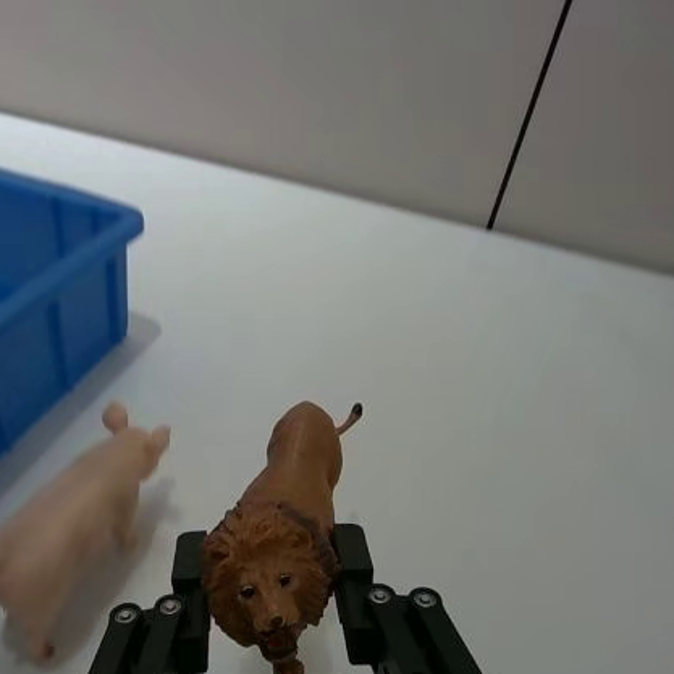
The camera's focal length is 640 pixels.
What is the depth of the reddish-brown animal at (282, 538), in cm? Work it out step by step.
Actual size ≈ 2.9 cm
Edges: (215, 526), (331, 548)
Size in the image = sqrt((331 - 215)^2 + (548 - 526)^2) = 118 px
Distance = focal length * actual size / size in the image = 640 * 2.9 / 118 = 15.7 cm
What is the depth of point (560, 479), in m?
0.305
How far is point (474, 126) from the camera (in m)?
0.472
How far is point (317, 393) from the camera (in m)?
0.340
